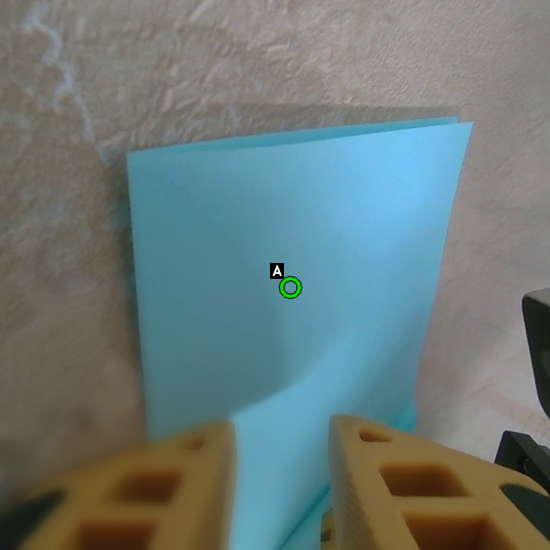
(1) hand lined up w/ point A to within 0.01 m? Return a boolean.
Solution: false
